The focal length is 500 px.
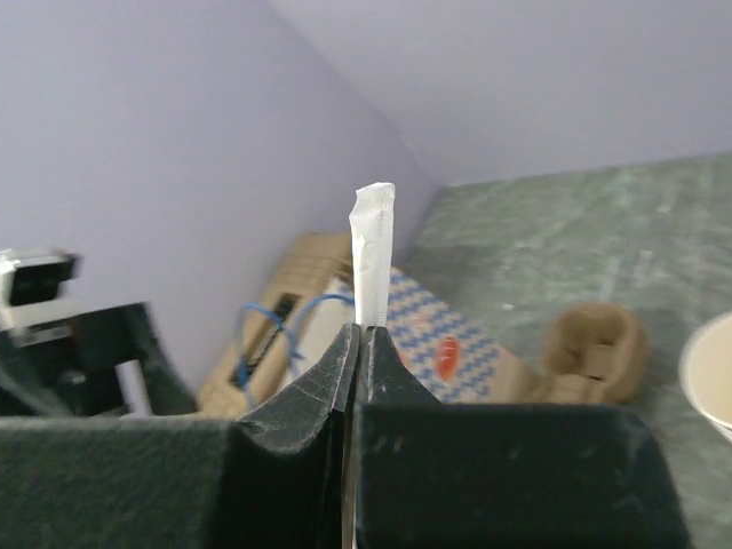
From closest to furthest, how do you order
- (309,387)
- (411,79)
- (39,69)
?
(309,387), (39,69), (411,79)

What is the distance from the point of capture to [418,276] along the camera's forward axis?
38.26 inches

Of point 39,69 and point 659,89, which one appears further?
point 39,69

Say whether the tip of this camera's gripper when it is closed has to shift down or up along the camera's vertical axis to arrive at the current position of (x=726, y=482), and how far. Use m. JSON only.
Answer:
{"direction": "down", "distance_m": 0.170}

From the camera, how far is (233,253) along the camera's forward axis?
2.951 ft

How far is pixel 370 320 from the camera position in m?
0.142

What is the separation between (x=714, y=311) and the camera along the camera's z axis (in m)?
0.524

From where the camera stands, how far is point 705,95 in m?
0.586

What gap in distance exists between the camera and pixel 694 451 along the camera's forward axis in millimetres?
464

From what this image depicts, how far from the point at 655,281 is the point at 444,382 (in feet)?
1.003

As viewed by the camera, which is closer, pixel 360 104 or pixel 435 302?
pixel 435 302

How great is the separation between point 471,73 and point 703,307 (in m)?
0.478

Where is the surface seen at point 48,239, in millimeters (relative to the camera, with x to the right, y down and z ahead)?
(-476, -52, 758)

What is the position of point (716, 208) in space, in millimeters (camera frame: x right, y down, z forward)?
(433, -81, 589)

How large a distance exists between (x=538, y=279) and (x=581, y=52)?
318mm

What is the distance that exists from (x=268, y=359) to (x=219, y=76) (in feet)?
1.636

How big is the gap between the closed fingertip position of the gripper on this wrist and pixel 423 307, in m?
0.372

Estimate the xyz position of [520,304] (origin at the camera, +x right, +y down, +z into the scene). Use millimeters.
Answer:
(232, 45, 735)

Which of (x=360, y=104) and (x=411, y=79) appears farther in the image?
(x=360, y=104)

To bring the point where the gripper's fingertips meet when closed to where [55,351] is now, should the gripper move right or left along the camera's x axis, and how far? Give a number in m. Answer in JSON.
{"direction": "left", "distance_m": 0.248}

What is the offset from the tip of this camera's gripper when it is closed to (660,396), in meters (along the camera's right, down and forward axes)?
(0.314, 0.112, 0.365)

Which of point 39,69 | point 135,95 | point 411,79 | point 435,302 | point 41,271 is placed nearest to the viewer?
point 41,271

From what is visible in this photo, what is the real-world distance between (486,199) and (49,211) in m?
0.735

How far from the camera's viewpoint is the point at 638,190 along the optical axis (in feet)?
2.282

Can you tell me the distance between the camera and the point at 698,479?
1.472 feet

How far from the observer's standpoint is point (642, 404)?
52.5 cm

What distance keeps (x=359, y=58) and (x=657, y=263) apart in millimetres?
612
